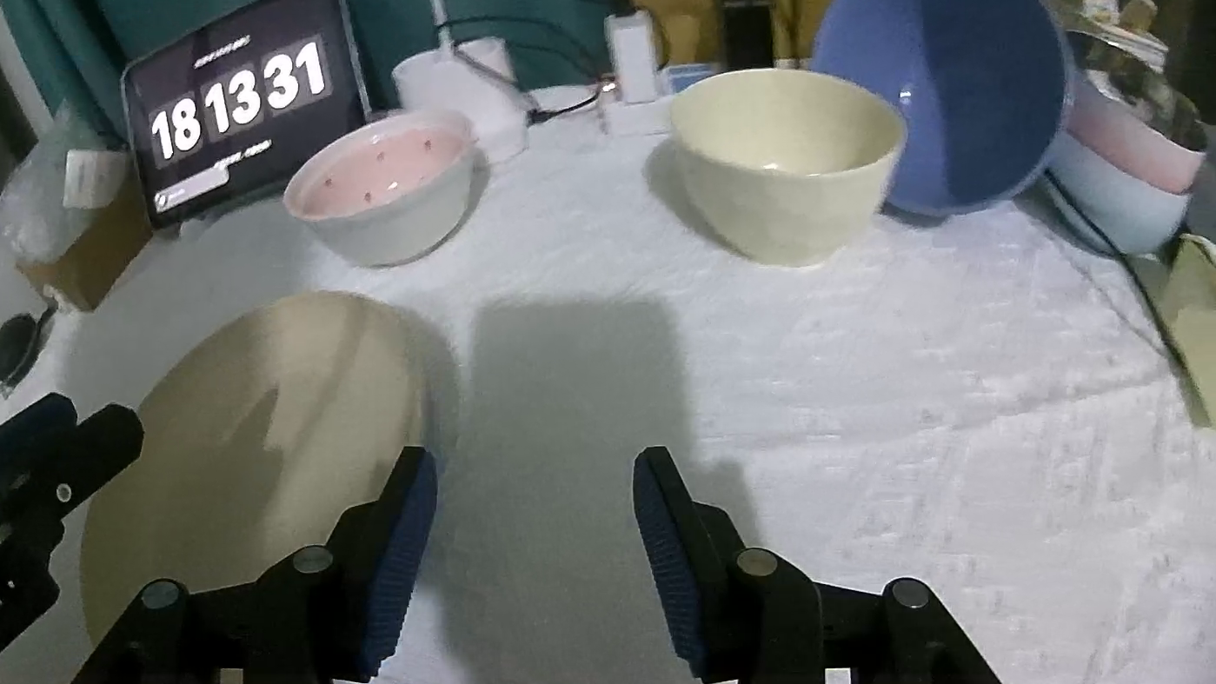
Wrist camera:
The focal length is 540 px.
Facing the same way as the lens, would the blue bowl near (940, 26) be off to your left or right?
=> Right
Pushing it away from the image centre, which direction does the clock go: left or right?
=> Left
